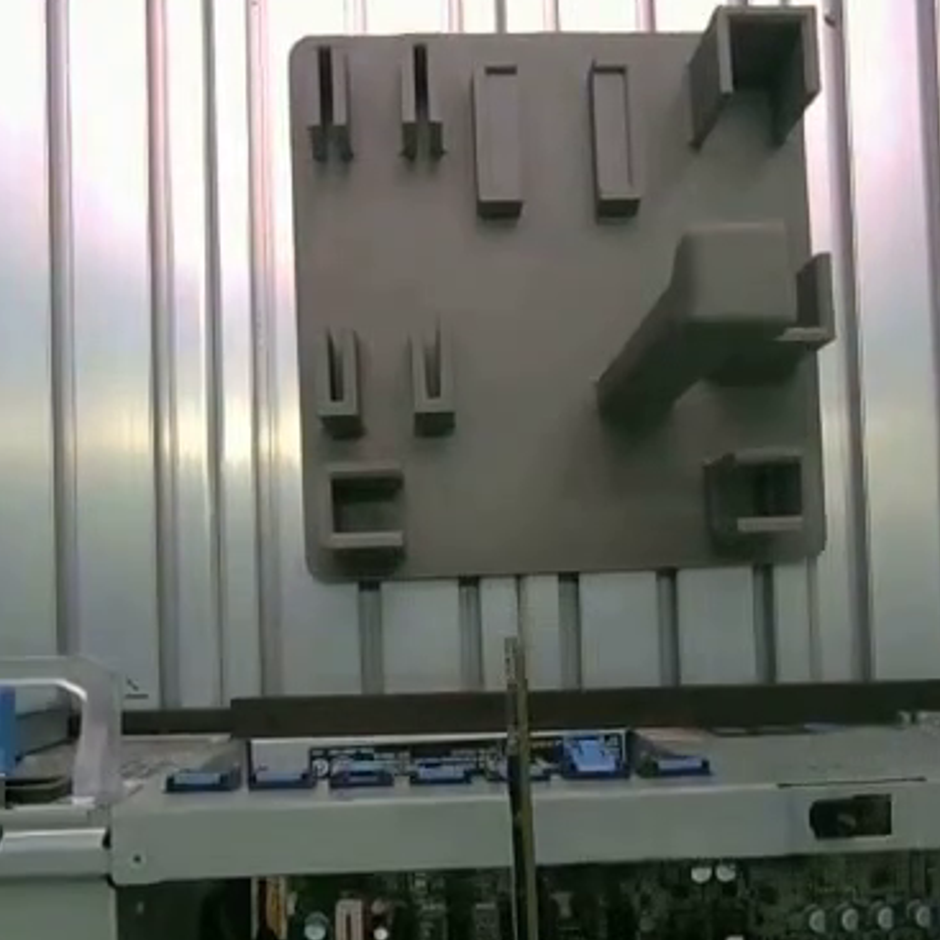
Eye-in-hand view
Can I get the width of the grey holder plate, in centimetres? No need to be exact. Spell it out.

twenty centimetres

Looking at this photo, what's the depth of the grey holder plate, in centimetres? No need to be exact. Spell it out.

forty centimetres

